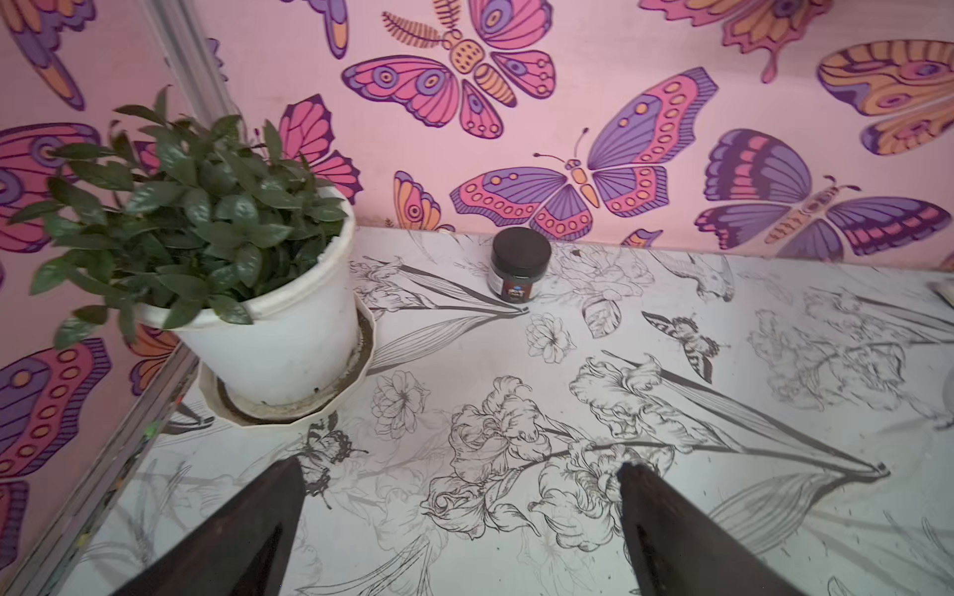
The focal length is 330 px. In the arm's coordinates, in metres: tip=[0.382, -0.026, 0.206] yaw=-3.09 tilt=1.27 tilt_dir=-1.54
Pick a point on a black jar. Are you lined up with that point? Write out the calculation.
Black jar: at (521, 247)
Going straight down, the gripper lands at: (454, 586)
Offset right in the picture ≈ 0.069 m
Offset up in the picture ≈ 0.272 m
Picture right, in the arm's axes = (cos(yaw), sin(yaw)) = (cos(-3.09), sin(-3.09)) = (-0.999, -0.052)
Picture up, in the arm's axes = (-sin(yaw), cos(yaw)) = (0.052, -0.999)
Move = offset right * picture right + offset up * picture up = 0.069 * (-0.999, -0.052) + 0.272 * (0.052, -0.999) = (-0.055, -0.275) m
Target = tip + move = (0.382, -0.026) + (-0.055, -0.275) = (0.327, -0.301) m
Distance to move = sqrt((-0.055)^2 + (-0.275)^2) = 0.280 m
Lined up (within 0.02 m)? 0.280 >= 0.02, so no
